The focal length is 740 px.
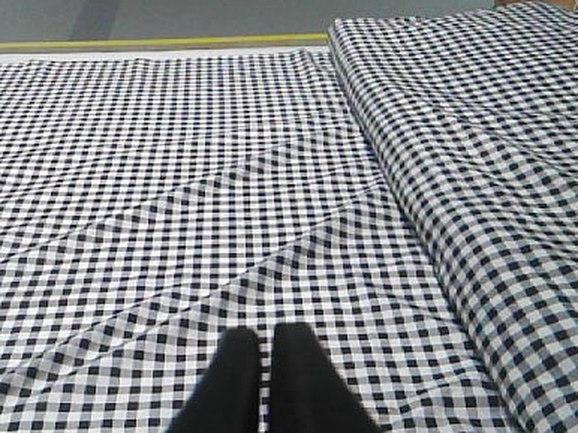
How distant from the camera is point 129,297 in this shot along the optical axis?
824 mm

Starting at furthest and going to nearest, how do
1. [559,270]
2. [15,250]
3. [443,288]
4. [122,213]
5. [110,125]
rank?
1. [110,125]
2. [122,213]
3. [15,250]
4. [443,288]
5. [559,270]

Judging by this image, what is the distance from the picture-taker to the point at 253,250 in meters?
0.902

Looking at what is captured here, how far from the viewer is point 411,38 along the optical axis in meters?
1.326

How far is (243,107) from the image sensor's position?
1267mm

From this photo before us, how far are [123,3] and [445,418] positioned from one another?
330.2 cm

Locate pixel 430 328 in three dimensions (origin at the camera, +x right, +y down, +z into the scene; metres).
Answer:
(0.147, 0.117, 0.780)

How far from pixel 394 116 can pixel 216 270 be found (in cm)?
36.7

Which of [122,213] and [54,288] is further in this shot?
[122,213]

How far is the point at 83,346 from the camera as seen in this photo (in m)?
0.752

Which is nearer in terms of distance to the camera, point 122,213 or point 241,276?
point 241,276

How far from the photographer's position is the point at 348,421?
88 mm

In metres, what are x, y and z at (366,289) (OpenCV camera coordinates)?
(0.087, 0.083, 0.838)

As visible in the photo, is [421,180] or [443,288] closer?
[443,288]

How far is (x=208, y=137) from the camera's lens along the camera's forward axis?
1.169m

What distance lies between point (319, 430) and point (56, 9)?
3758mm

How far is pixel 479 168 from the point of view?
2.985 ft

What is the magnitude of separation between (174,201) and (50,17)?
2.778 m

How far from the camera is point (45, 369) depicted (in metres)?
0.723

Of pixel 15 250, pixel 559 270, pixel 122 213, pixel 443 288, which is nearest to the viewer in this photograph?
pixel 559 270

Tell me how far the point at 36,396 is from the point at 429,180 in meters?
0.506

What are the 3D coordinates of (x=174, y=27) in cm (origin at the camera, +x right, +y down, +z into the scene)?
(-51.2, -84.5, 327.1)

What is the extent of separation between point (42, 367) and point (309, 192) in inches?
17.06
